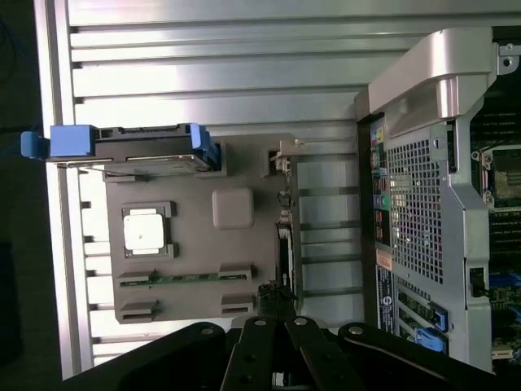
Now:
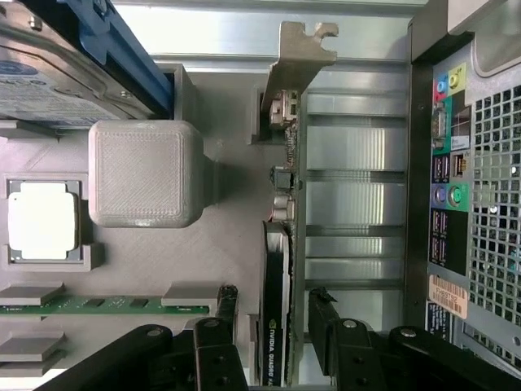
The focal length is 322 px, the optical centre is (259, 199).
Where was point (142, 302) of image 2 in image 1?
[205, 276]
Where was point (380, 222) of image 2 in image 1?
[346, 219]
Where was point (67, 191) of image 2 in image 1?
[157, 213]
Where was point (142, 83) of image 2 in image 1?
[212, 159]
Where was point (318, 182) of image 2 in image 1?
[306, 197]
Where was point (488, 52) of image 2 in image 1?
[392, 124]
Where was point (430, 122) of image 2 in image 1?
[369, 158]
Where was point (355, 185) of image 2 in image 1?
[329, 197]
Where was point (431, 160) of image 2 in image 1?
[372, 180]
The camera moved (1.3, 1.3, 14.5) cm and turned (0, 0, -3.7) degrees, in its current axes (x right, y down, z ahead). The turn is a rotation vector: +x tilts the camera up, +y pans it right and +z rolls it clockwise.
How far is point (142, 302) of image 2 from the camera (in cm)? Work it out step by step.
Same point in image 1: (205, 276)
Lens distortion: small
Without the rotation = (205, 276) rotated by (0, 0, 3.7) degrees = (200, 272)
Disparity in x = 200 - 142 = 58 px
Pixels from centre = 200 - 259 = -59 px
Depth = (focal length · move right - pixels from centre · move ahead) / disparity = (322 · 1.3 - (-59) · 14.5) / 58 = (418.6 - (-855.5)) / 58 = 1274.1 / 58 = 22.0 cm
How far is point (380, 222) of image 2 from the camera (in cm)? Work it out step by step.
Same point in image 1: (346, 219)
Lens distortion: small
Without the rotation = (346, 219) rotated by (0, 0, 3.7) degrees = (345, 225)
Disparity in x = 345 - 380 = -35 px
Pixels from centre = 345 - 259 = 86 px
Depth = (focal length · move right - pixels from centre · move ahead) / disparity = (322 · 1.3 - 86 · 14.5) / (-35) = (418.6 - 1247) / (-35) = -828.4 / (-35) = 23.7 cm
